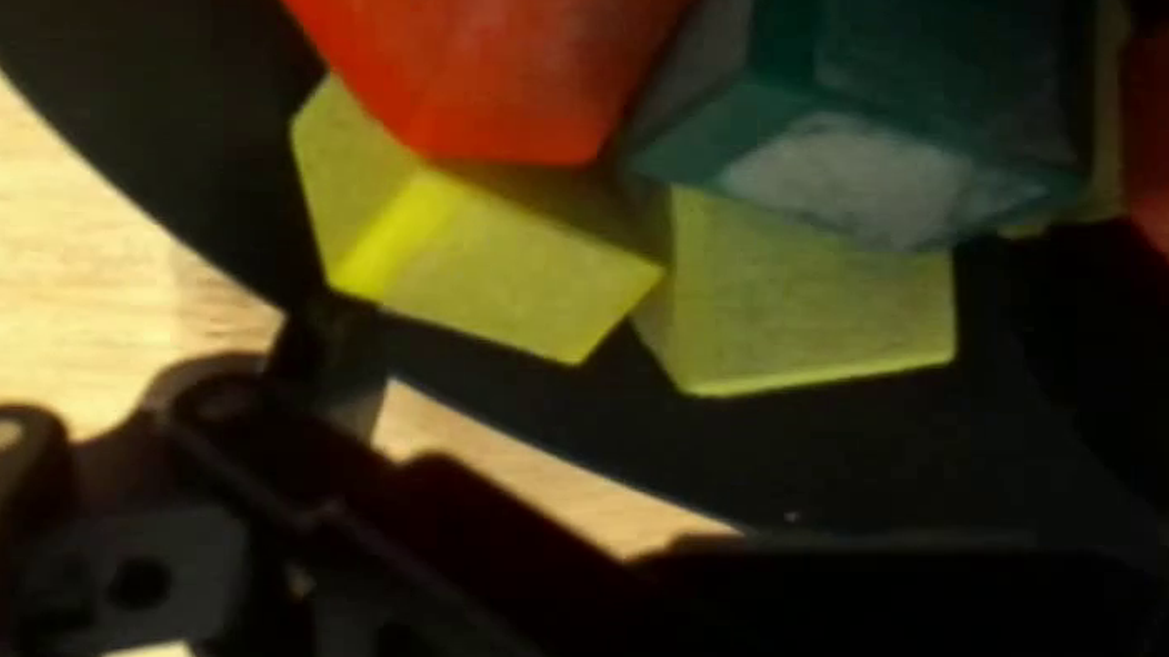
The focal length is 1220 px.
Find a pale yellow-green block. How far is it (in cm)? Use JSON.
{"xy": [494, 252], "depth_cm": 12.9}
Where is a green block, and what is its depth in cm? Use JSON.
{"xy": [864, 102], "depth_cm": 10.7}
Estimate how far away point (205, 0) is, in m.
0.14
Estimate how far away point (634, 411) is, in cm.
16.9
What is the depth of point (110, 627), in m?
0.11
